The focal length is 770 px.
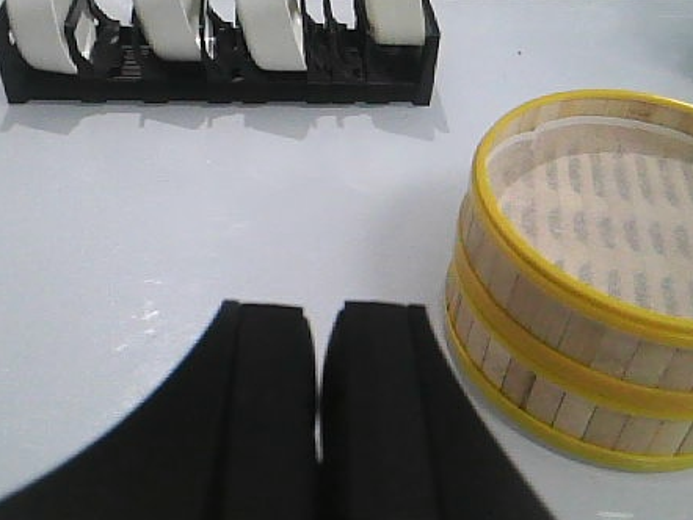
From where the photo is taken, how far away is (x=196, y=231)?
1.977 feet

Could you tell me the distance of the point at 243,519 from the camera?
7.4 centimetres

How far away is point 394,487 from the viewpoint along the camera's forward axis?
0.260ft

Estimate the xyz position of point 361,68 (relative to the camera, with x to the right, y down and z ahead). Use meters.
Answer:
(0.015, -0.189, 0.744)

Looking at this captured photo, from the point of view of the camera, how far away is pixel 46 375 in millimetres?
502

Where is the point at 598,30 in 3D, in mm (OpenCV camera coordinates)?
(285, -260, 863)

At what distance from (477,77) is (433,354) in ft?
2.35

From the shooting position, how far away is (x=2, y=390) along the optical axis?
492mm

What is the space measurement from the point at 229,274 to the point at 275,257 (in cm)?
3.8

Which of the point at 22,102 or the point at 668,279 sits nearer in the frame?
the point at 668,279

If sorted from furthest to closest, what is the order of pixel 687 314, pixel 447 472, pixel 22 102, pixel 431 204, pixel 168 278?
pixel 22 102 → pixel 431 204 → pixel 168 278 → pixel 687 314 → pixel 447 472

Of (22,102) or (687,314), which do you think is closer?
(687,314)

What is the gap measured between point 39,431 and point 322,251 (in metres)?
0.23

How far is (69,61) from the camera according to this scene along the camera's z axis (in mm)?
680

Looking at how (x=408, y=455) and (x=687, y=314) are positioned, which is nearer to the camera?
(x=408, y=455)

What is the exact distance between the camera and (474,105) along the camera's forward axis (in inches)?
29.37

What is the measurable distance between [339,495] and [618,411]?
403 millimetres

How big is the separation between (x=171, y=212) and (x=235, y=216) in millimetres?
52

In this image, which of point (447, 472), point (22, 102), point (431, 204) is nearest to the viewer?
point (447, 472)

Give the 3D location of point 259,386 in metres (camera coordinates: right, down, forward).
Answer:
(-0.010, 0.015, 0.094)

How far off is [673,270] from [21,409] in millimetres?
405

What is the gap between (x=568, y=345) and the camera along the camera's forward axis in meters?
0.43

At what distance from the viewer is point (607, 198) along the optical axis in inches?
19.99
